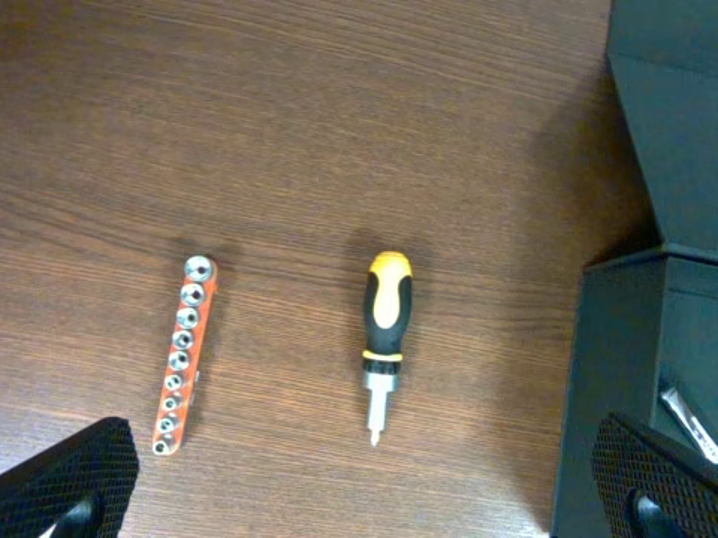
**Camera distance of the spot at (627, 169)? Answer in a sentence.**
Relative to the camera, the spot at (627, 169) sits at a depth of 346 millimeters.

**The spot at (397, 311) is how far from the spot at (602, 112)? Answer in a sentence.**
The distance of the spot at (602, 112) from the spot at (397, 311) is about 217 millimeters.

**Which sits further from the lens, the spot at (397, 311) or the spot at (602, 112)? Answer in a sentence.**
Between the spot at (602, 112) and the spot at (397, 311), the object deeper in the scene is the spot at (602, 112).

**Give me the depth of the spot at (567, 193). Answer in a sentence.**
The z-distance from the camera to the spot at (567, 193) is 340 millimeters.

**Is the spot at (38, 163) more than 400 millimeters from where the picture was taken? (yes/no)**
no

